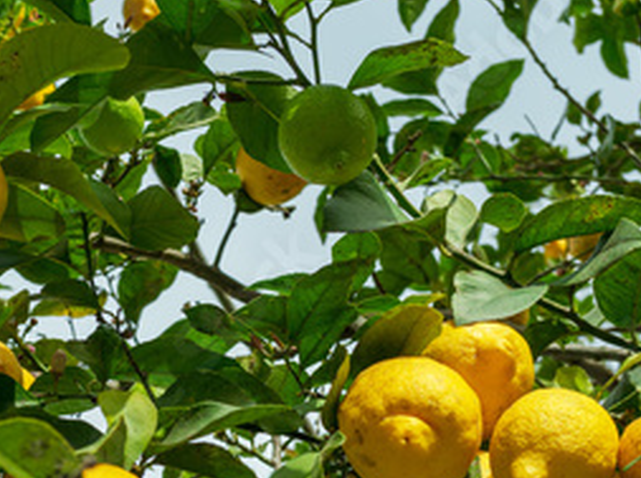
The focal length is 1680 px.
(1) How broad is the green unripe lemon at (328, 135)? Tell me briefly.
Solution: Just about 0.054 m.
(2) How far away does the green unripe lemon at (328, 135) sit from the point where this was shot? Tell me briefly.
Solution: The green unripe lemon at (328, 135) sits about 0.911 m away.
